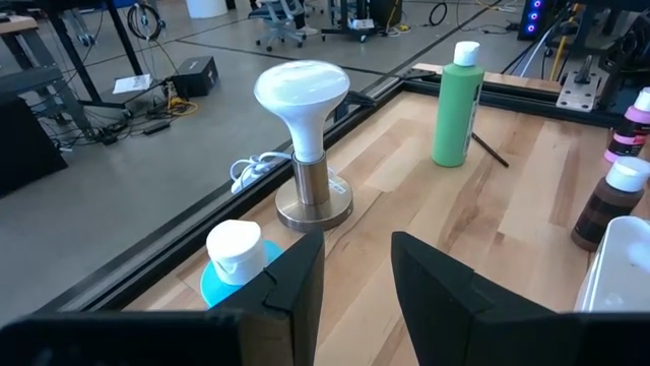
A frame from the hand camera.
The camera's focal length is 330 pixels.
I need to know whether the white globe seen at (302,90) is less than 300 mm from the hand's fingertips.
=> Yes
